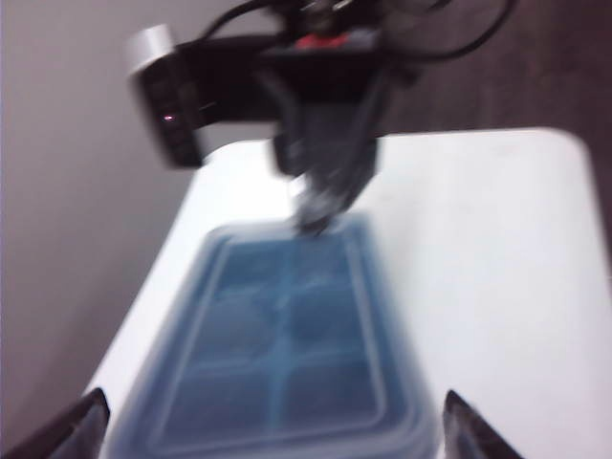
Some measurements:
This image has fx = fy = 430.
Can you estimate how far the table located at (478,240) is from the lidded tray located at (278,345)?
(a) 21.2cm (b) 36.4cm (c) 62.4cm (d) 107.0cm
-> a
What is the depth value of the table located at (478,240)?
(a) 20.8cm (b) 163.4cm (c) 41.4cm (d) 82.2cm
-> c
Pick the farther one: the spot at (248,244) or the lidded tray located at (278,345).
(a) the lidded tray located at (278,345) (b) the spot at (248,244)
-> b
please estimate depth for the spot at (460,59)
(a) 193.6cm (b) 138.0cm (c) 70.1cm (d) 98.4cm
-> a
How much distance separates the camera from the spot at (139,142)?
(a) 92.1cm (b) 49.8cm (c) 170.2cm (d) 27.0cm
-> a
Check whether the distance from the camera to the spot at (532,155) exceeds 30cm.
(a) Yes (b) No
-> a
